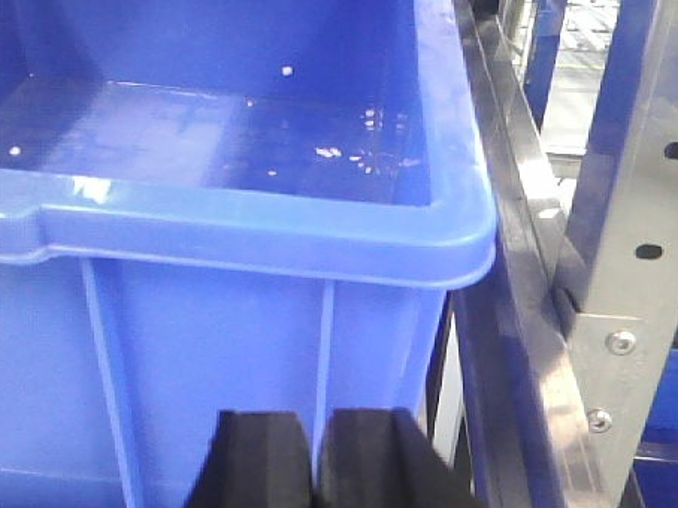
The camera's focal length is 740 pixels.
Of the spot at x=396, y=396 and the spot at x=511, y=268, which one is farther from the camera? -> spot at x=511, y=268
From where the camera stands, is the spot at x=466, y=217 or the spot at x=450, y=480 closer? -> spot at x=450, y=480
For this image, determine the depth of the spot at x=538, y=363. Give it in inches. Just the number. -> 14.3
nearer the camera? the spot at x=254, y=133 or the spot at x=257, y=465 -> spot at x=257, y=465
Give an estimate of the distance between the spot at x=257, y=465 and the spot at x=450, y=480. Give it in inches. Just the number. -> 1.0
